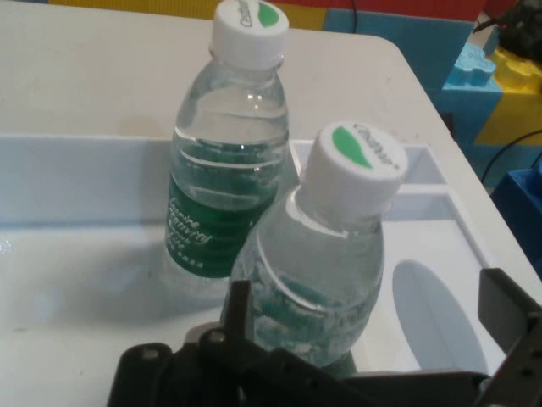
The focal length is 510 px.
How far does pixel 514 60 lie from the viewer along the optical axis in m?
1.165

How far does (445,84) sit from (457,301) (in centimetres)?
90.7

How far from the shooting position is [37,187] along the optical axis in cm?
32.4

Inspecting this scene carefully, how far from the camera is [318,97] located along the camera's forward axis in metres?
0.530

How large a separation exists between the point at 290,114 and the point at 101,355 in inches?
11.54

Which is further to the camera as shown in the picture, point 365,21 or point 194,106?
point 365,21

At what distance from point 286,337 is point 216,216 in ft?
0.289

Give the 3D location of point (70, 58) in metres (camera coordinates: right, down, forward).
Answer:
(-0.191, -0.136, 0.489)

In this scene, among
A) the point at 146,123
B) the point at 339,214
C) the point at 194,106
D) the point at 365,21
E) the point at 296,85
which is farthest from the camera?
the point at 365,21

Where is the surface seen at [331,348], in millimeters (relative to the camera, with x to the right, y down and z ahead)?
(24, 59, 207)

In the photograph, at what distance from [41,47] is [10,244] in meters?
0.242

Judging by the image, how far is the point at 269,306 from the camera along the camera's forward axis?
19.4 centimetres

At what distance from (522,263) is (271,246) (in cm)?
31.1

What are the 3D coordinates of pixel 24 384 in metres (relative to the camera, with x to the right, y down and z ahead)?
(-0.132, 0.097, 0.276)

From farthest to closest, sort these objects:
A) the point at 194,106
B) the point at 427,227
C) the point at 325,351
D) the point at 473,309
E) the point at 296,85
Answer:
the point at 296,85
the point at 427,227
the point at 473,309
the point at 194,106
the point at 325,351

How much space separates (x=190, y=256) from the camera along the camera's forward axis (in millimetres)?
294

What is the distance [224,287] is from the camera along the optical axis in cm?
32.2

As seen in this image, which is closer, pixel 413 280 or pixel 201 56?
pixel 413 280

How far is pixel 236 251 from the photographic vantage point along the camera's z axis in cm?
29.3

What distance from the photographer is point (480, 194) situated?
47.0 centimetres

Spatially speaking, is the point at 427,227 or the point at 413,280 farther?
the point at 427,227

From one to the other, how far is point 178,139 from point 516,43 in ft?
3.735

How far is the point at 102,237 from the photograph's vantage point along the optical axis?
35.0 centimetres
